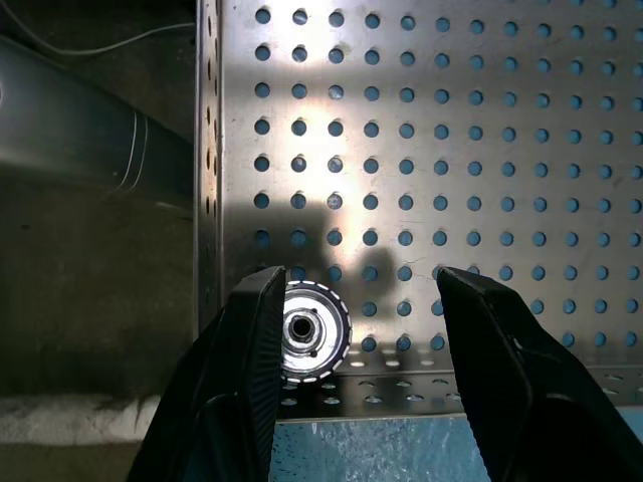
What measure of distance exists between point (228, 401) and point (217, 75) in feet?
0.513

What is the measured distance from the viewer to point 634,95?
0.662 feet

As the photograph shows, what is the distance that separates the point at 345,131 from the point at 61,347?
35.87 inches

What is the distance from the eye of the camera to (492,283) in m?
0.088

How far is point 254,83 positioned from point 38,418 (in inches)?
38.52

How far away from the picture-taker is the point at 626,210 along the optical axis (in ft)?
0.659

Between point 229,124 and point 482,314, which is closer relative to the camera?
point 482,314

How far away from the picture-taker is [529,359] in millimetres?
64

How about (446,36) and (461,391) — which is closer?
(461,391)

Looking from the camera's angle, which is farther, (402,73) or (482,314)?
(402,73)

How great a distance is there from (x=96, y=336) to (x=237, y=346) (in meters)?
0.930

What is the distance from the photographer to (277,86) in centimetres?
18.5

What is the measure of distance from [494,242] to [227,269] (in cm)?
13.1

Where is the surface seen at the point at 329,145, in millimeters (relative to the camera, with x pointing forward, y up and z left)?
(188, 46, -6)

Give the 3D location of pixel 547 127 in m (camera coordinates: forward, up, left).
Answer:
(0.198, 0.059, -0.117)

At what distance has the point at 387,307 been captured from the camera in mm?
192

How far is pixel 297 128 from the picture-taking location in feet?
0.617

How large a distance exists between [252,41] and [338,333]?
13.9cm

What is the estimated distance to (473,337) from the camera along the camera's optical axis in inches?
3.17

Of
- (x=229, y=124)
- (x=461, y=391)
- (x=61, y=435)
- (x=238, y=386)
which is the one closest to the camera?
(x=238, y=386)

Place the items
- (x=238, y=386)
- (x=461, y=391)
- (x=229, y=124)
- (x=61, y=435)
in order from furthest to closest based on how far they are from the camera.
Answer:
(x=61, y=435) > (x=229, y=124) > (x=461, y=391) > (x=238, y=386)

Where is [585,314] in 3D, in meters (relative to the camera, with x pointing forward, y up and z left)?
(0.200, -0.037, -0.137)

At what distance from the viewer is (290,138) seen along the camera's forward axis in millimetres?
186
